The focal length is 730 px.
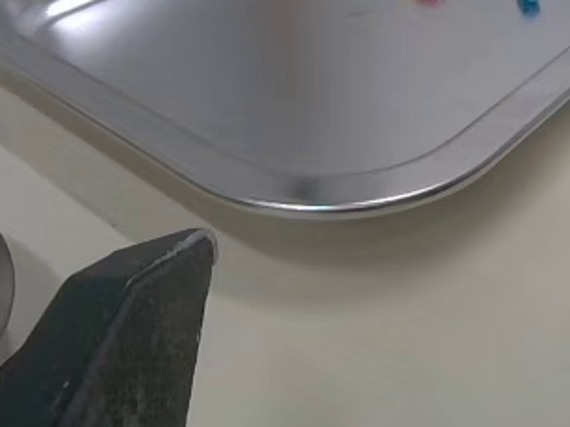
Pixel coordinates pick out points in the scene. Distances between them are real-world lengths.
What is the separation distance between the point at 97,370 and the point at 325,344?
3.37 inches

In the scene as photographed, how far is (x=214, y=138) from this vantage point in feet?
0.678

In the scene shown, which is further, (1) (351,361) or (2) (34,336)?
(1) (351,361)

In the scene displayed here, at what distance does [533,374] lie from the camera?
0.141 m

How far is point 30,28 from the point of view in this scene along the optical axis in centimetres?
26.5

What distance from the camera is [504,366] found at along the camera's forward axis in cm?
14.3

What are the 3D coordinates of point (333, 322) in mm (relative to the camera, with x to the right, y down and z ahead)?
(11, 23, 155)

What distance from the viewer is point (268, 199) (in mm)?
153

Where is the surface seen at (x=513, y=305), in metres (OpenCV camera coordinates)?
(0.050, 0.020, 0.154)

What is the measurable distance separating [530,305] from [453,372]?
0.081 feet

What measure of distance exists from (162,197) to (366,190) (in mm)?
57

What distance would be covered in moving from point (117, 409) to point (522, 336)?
0.098 metres

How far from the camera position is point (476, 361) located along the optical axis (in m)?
0.144

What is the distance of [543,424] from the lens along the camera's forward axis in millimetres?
132

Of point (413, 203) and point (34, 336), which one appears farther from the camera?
point (413, 203)

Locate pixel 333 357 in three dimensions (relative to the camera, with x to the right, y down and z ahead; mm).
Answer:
(10, 29, 148)

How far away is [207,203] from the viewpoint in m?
0.186

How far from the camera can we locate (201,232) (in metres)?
0.104

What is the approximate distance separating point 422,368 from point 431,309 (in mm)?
15

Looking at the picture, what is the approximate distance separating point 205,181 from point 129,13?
13.7 centimetres
